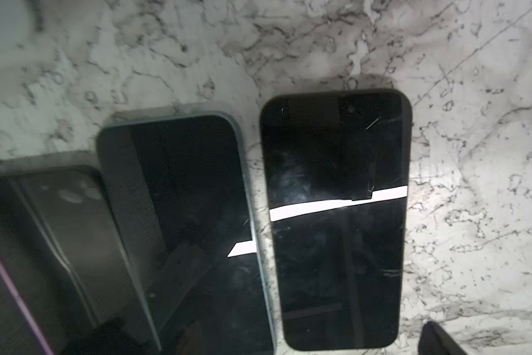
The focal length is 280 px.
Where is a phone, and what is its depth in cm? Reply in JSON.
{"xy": [335, 137], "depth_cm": 13.6}
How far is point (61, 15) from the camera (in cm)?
12.7
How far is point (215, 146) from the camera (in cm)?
13.7
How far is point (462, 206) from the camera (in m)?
0.156
